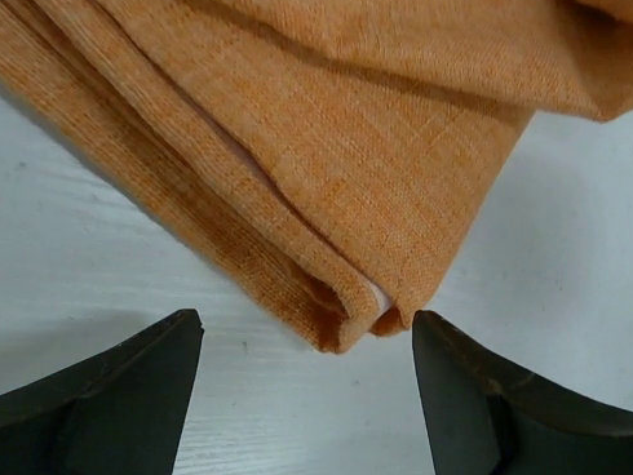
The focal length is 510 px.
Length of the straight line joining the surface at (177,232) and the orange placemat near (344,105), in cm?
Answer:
7.9 cm
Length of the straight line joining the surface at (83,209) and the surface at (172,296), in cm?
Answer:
3.9 cm
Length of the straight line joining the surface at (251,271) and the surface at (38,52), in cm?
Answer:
8.9 cm
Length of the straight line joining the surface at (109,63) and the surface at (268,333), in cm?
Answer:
10.4 cm
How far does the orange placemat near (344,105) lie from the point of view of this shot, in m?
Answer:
0.195 m
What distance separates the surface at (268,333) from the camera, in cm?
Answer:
19.0 cm
